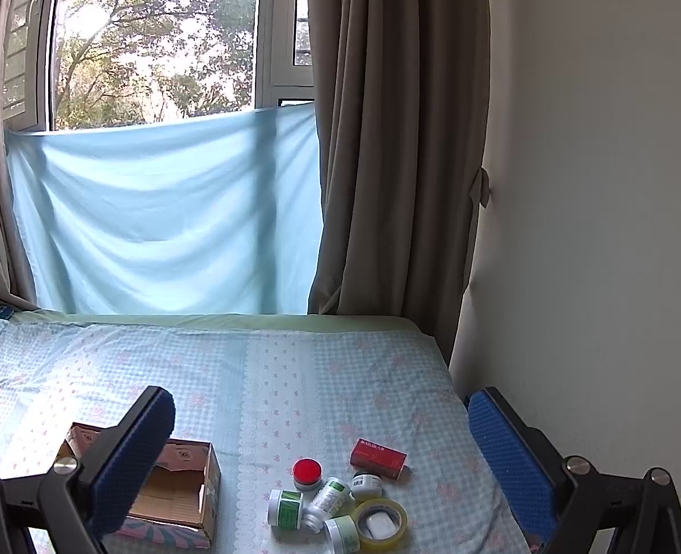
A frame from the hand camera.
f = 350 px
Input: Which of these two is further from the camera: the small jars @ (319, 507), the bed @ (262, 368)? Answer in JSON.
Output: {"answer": "bed"}
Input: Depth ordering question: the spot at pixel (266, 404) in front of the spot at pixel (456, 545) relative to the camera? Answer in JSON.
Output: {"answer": false}
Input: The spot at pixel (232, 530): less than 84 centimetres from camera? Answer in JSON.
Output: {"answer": true}
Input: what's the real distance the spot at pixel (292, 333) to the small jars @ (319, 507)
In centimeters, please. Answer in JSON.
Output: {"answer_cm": 54.2}
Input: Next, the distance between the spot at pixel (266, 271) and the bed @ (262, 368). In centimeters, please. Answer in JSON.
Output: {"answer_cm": 46.8}
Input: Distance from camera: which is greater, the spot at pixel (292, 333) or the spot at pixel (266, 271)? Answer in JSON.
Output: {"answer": "spot at pixel (266, 271)"}
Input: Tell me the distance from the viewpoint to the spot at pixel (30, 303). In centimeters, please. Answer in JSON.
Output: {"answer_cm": 104.1}
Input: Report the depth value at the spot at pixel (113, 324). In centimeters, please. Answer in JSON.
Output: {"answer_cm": 92.8}
